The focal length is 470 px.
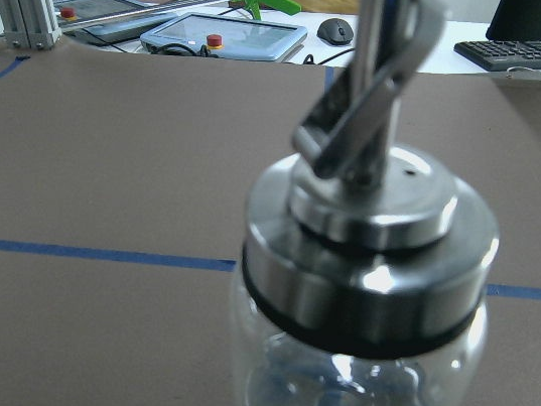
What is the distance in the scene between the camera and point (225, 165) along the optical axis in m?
0.422

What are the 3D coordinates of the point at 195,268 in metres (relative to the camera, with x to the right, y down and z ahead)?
(-0.050, 0.044, 0.315)

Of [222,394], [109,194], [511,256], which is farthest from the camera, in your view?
[109,194]

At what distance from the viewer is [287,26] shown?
3.322 feet

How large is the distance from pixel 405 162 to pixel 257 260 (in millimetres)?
38

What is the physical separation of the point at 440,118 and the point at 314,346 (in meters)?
0.474

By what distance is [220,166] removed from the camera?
42.2cm

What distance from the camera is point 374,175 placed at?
0.092 m

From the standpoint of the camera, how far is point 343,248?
0.089 m

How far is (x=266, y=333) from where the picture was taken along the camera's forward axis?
0.372 ft

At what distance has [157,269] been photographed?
0.313m

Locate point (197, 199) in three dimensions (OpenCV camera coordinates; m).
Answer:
(-0.059, -0.002, 0.379)

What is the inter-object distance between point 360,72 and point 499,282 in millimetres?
279

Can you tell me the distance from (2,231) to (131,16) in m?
0.787

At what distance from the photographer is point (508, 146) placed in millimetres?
470

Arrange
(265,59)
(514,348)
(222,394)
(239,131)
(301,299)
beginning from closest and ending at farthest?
(301,299) → (222,394) → (514,348) → (239,131) → (265,59)

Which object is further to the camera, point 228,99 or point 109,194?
point 228,99

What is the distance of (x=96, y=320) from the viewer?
27.5cm

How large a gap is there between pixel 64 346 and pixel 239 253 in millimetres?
124

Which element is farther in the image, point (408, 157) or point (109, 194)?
point (109, 194)

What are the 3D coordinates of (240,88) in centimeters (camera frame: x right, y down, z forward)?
(-3.7, -13.9, 56.7)

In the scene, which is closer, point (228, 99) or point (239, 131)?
point (239, 131)
